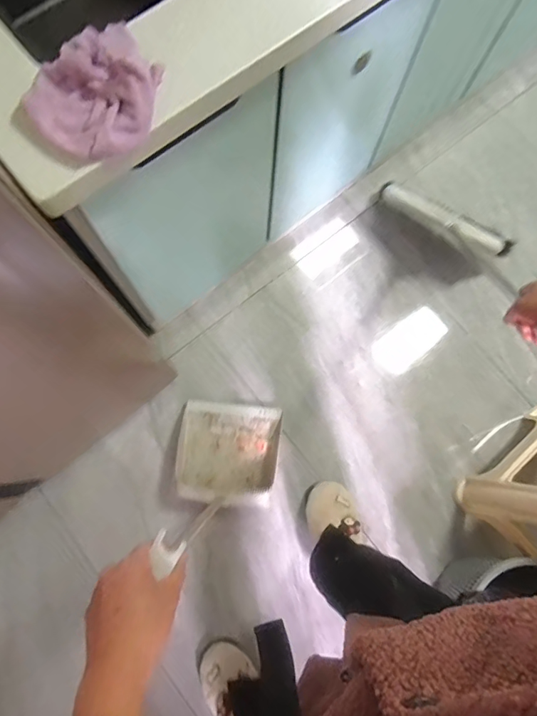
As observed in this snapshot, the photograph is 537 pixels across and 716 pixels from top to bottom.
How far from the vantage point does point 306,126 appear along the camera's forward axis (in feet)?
4.146

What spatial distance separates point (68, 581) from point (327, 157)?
1.374m

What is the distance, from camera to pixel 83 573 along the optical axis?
1.210m

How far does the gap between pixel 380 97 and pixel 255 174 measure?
0.373m

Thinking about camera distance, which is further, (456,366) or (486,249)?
(456,366)

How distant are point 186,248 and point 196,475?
648 millimetres

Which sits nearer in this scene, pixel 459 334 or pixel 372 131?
pixel 372 131

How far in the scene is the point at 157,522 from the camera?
1.246 metres

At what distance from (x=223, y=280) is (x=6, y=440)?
2.473ft

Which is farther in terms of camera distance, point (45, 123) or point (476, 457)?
point (476, 457)

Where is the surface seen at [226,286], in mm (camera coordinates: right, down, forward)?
(-128, -216, 1381)

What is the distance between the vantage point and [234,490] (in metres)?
1.235

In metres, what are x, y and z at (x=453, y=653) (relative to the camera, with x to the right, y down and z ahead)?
(0.101, 0.162, 0.251)

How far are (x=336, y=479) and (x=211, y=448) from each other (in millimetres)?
360

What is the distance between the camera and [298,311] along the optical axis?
137.0 cm

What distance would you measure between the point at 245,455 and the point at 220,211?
2.282 feet

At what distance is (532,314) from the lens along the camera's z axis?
55.7cm

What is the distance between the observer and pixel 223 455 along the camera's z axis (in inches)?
49.71

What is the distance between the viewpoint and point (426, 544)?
49.41 inches

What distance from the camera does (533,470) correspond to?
52.01 inches

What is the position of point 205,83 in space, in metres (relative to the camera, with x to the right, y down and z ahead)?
(-0.113, -0.494, 0.824)
